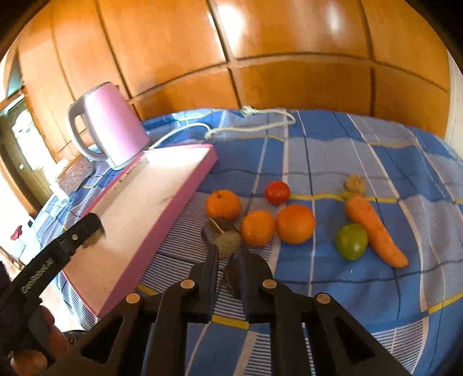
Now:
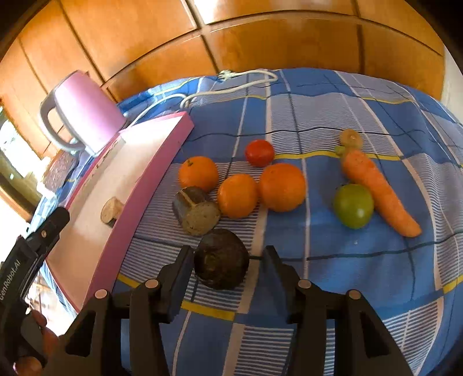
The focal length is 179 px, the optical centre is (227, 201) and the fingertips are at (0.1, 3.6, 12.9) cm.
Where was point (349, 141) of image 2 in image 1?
[353, 186]
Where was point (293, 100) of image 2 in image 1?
[308, 144]
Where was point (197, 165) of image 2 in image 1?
[224, 197]
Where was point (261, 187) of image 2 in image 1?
[278, 223]
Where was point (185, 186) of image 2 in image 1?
[213, 215]
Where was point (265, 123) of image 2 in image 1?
[282, 164]
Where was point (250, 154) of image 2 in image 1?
[269, 193]
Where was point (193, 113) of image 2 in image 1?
[217, 146]
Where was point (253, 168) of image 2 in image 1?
[270, 205]
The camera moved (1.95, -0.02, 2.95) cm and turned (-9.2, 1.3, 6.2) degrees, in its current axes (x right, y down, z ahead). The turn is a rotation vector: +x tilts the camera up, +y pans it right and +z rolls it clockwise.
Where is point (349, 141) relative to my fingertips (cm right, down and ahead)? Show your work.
In image 1: (353, 186)
Lens distortion: too large to triangulate
Depth by eye ≈ 14.9 cm
Right of the camera ≈ 13.0 cm
Down from the camera ≈ -6.5 cm
From the fingertips = (right, down, depth) - fingertips = (13.0, -6.5, 14.9) - (0.1, 3.6, 12.9) = (12.9, -10.1, 2.0) cm
Between the fingers? no
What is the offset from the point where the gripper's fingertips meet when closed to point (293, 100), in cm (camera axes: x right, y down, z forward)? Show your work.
In image 1: (308, 144)
Lens distortion: too large to triangulate
Depth by eye ≈ 23.8 cm
Right of the camera ≈ 10.5 cm
Down from the camera ≈ -16.2 cm
From the fingertips = (right, down, depth) - fingertips = (10.5, -16.2, 23.8) - (0.1, 3.6, 12.9) = (10.4, -19.8, 10.9) cm
Between the fingers? no
